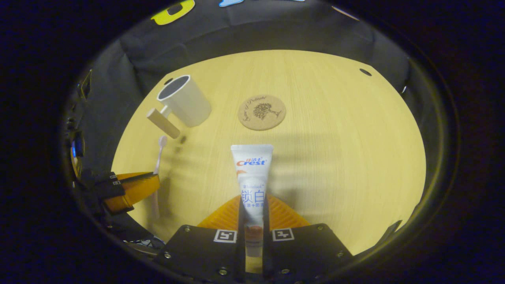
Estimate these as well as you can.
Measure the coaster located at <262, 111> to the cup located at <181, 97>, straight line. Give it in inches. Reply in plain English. The segment joining the coaster located at <262, 111> and the cup located at <181, 97> has a length of 5.6 inches.
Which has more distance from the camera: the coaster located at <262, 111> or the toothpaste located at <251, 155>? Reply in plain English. Measured from the camera, the farther of the toothpaste located at <251, 155> and the coaster located at <262, 111> is the coaster.
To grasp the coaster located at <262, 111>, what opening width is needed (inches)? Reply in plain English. Width-wise, the coaster located at <262, 111> comes in at 3.5 inches.
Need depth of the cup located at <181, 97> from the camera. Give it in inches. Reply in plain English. The camera depth at the cup located at <181, 97> is 6.5 inches.
